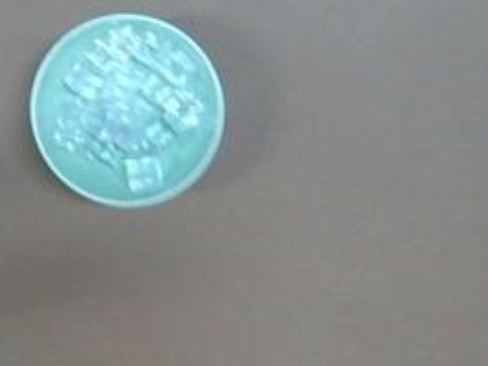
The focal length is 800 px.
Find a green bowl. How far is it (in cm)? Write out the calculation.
Location: (127, 106)
Edges: (32, 110), (224, 110)
Apparent size = 224 - 32 = 192 px
Actual size ≈ 13.5 cm
Depth = focal length · actual size / apparent size = 800 · 13.5 / 192 = 56.2 cm
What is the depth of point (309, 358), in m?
0.643
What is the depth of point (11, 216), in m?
0.622
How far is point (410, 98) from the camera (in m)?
0.601
